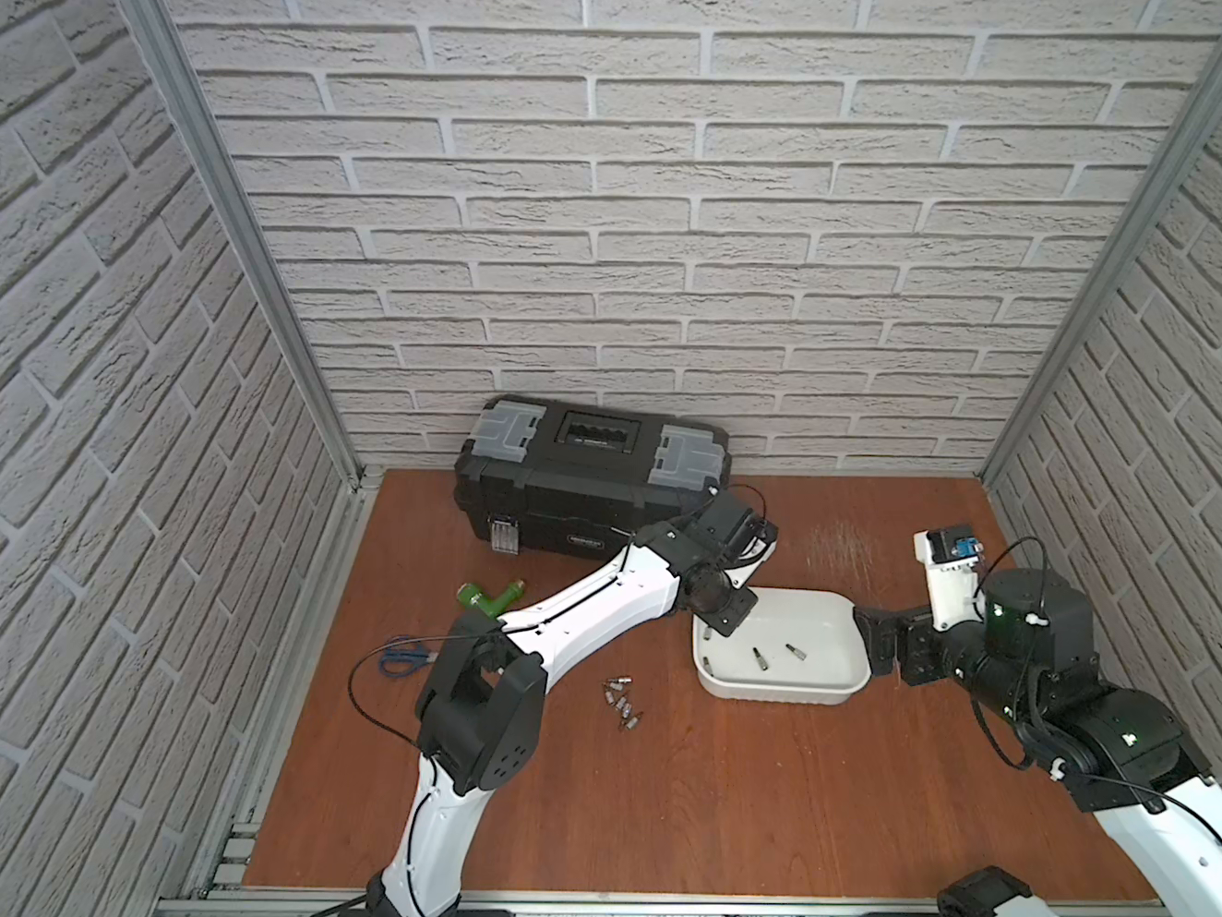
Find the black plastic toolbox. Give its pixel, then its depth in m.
(602, 476), 0.982 m
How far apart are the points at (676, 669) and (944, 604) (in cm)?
45.7
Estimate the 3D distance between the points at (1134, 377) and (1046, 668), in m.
0.644
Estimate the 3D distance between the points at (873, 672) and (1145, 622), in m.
0.508
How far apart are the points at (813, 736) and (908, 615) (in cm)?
36.4
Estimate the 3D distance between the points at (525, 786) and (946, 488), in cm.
88.9
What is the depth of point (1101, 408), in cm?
97.6
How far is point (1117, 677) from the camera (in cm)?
93.7
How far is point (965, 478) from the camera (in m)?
1.240
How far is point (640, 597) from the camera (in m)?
0.610
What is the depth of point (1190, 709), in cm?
81.2
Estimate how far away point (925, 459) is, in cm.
124.1
